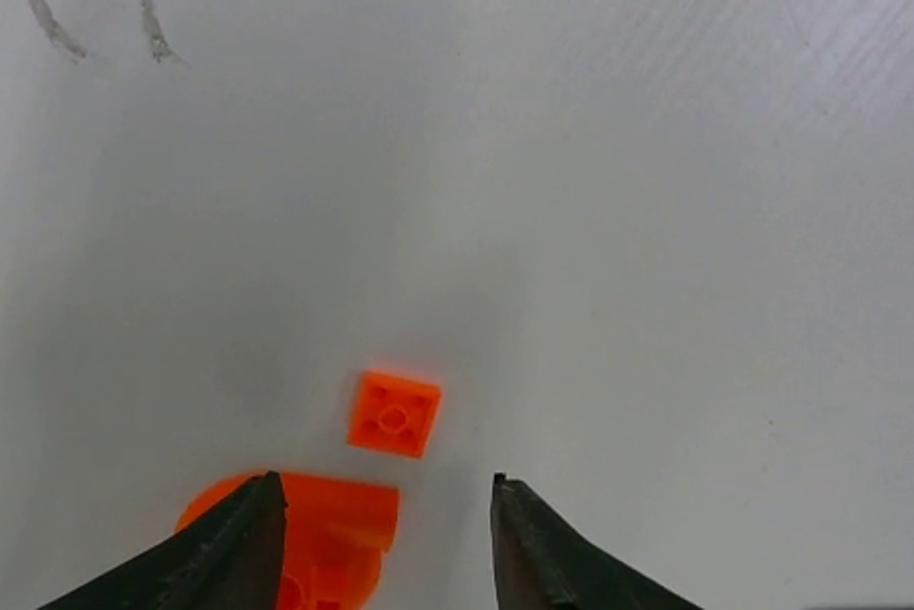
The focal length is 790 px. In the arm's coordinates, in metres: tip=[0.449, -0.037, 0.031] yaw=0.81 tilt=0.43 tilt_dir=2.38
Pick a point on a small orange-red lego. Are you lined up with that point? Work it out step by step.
Small orange-red lego: at (394, 415)
Where the gripper would land: (388, 454)
Gap right in the image ≈ 0.002 m
Gap up in the image ≈ 0.008 m
Image right, in the arm's axes = (cos(yaw), sin(yaw)) = (cos(0.81), sin(0.81)) = (0.689, 0.724)
Image up, in the arm's axes = (-sin(yaw), cos(yaw)) = (-0.724, 0.689)
Move = gap right × image right + gap up × image up = 0.002 × (0.689, 0.724) + 0.008 × (-0.724, 0.689) = (-0.004, 0.007) m
Target = tip + move = (0.449, -0.037) + (-0.004, 0.007) = (0.445, -0.030) m
Length of the move = √((-0.004)² + 0.007²) = 0.008 m
Lined up (within 0.02 m)? 0.008 < 0.02, so yes
